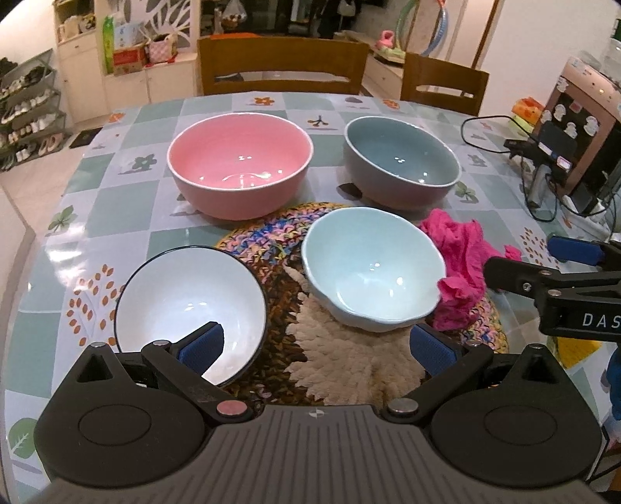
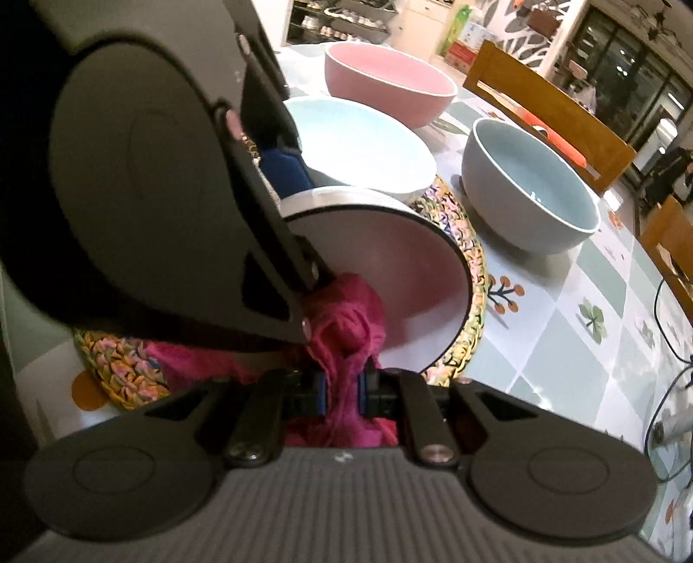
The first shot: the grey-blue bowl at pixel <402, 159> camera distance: 40.2 cm.
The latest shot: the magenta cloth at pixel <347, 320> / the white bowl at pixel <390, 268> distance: 3.6 cm.
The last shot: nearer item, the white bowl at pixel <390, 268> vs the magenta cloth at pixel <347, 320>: The magenta cloth.
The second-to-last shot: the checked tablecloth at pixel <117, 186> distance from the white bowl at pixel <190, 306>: 25.2 cm.
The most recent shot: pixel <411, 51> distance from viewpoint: 205.2 cm.
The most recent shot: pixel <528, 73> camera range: 50.2 cm.
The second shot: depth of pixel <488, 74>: 55.5 cm.
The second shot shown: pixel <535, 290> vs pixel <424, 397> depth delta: 18.5 cm.
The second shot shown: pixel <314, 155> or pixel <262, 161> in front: Pixel <262, 161>.
